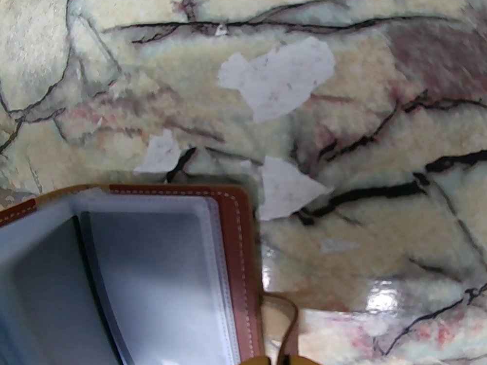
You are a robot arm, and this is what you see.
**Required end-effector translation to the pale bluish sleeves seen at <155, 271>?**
0.048 meters to the left, 0.005 meters up and 0.026 meters forward.

